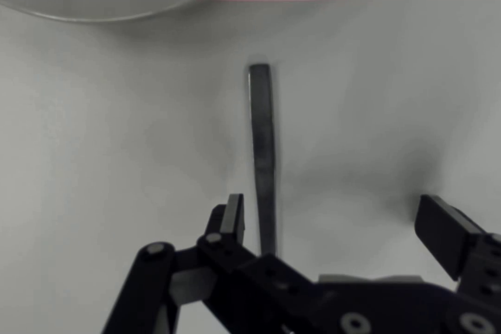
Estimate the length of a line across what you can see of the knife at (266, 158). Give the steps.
True size ≈ 1.1 cm
Opposite edges: (254, 160), (276, 158)
Size in the image = √((276 − 254)² + (160 − 158)²) = 22 px
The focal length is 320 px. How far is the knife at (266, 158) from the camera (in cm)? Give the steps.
Distance = focal length × true size ÷ size in the image = 320 × 1.1 ÷ 22 = 16.0 cm
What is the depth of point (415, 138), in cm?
14.6
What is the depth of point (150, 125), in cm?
16.8
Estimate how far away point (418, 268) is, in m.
0.169
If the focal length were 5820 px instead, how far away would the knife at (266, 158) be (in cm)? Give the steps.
Distance = focal length × true size ÷ size in the image = 5820 × 1.1 ÷ 22 = 291.0 cm
